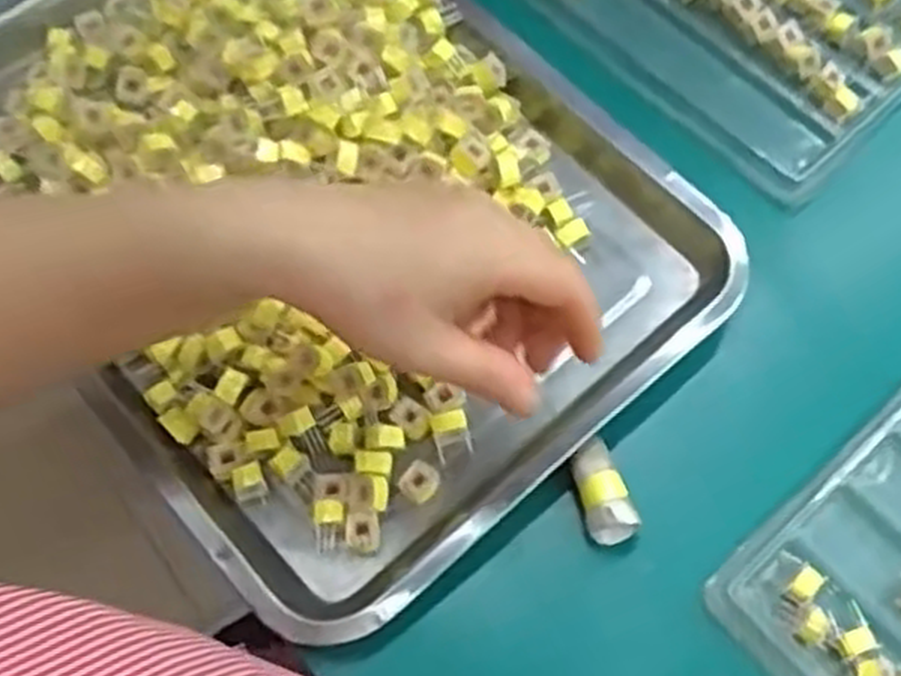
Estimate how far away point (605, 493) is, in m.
0.430
